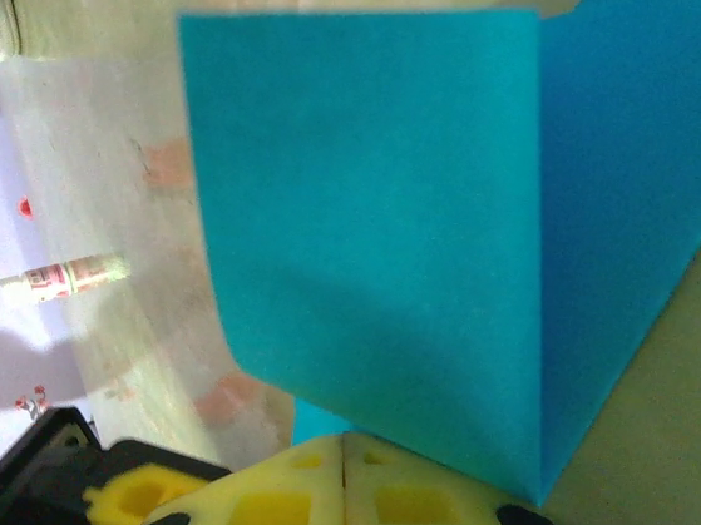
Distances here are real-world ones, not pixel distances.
Input: Point 43,456 is how far from point 464,399? Roughly is fine. Write numbers in words.
Output: one hundred forty-four millimetres
Input: Could you estimate how far point 43,456 is from the camera? Roughly is fine. Write numbers in words.
Output: one hundred forty-eight millimetres
Input: Please tell me the depth of point 489,420 as seen from the camera. Roughly is fine. Write numbers in words.
Output: sixty-seven millimetres
Input: What's the range from the camera to point 206,397? Roughly is fine. Write numbers in words.
Output: one hundred seventy-eight millimetres
Input: What's the camera's distance to point 84,509? Roughly is fine. Write numbers in words.
Output: one hundred twenty-five millimetres
Input: Give me the range from the camera to point 134,184. Roughly is fine. Write numbers in words.
Output: one hundred seventy-eight millimetres
Input: what is distance between point 84,509 and point 489,420
Roughly is fine. Write numbers in words.
Output: one hundred fifteen millimetres
